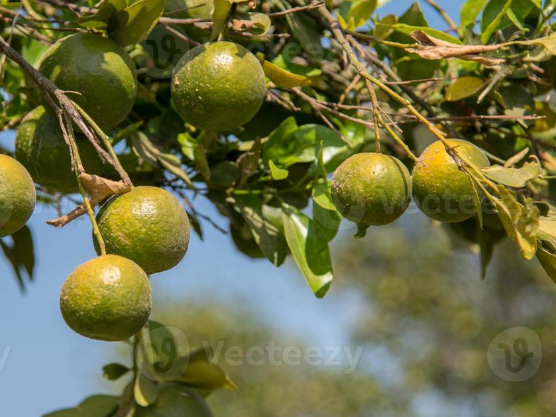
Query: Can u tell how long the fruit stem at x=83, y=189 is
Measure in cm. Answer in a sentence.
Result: It's about 9.2 cm long.
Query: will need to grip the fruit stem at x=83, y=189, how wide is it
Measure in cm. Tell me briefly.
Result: The fruit stem at x=83, y=189: about 0.4 cm.
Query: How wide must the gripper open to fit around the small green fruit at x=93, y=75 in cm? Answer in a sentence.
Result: That'd be about 7.0 cm.
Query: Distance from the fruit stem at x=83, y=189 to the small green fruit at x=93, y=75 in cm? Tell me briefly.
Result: About 9.7 cm, straight-line.
